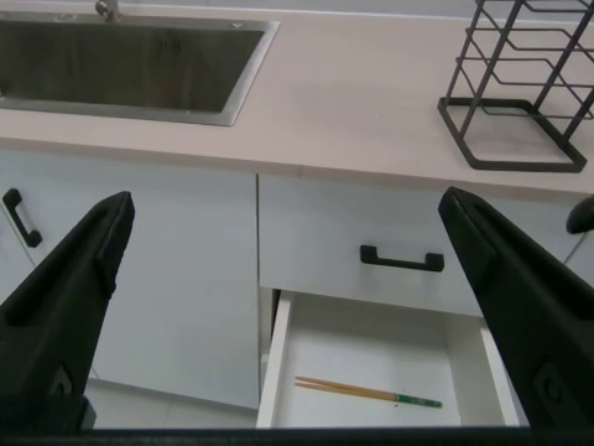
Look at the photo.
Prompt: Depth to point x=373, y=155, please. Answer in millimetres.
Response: 451 millimetres

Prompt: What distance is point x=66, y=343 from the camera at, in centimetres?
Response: 7.9 centimetres

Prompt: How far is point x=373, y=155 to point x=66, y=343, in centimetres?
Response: 40.5 centimetres

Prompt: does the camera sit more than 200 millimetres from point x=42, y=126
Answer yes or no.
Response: yes

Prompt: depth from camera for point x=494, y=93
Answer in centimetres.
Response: 59.4 centimetres

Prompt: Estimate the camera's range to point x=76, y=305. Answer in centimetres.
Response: 8.5 centimetres

